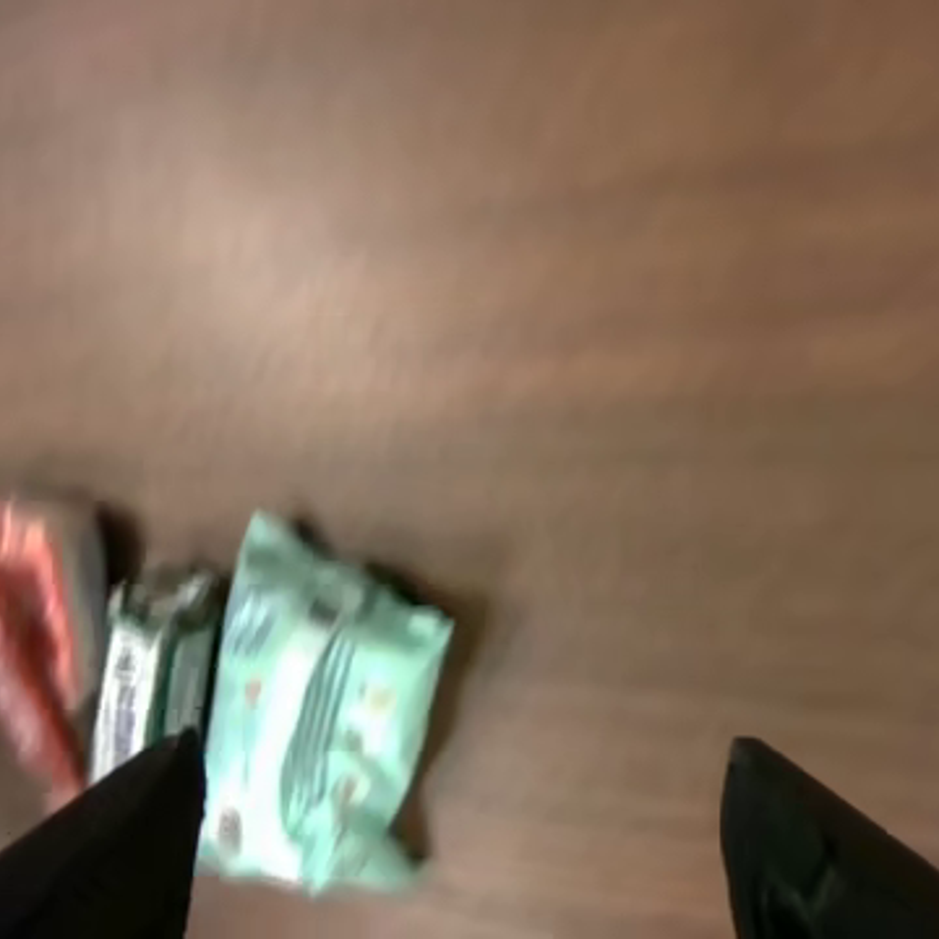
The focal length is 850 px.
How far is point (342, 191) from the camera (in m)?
0.257
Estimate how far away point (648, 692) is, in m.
0.242
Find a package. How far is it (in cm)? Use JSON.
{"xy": [165, 609], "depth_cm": 28.4}
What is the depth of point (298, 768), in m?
0.248
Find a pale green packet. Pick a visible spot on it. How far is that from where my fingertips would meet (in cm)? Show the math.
Where the fingertips would meet: pixel (459, 778), depth ≈ 9.5 cm
Pale green packet: pixel (332, 650), depth ≈ 24.1 cm
Forward = object depth − fingertip depth = 24.1 − 9.5 = 14.6 cm
Right of the fingertips ≈ -3.7 cm
Down from the fingertips ≈ 1.7 cm
Distance = √(forward² + right² + down²) = √(14.6² + (-3.7)² + 1.7²) = 15.2 cm
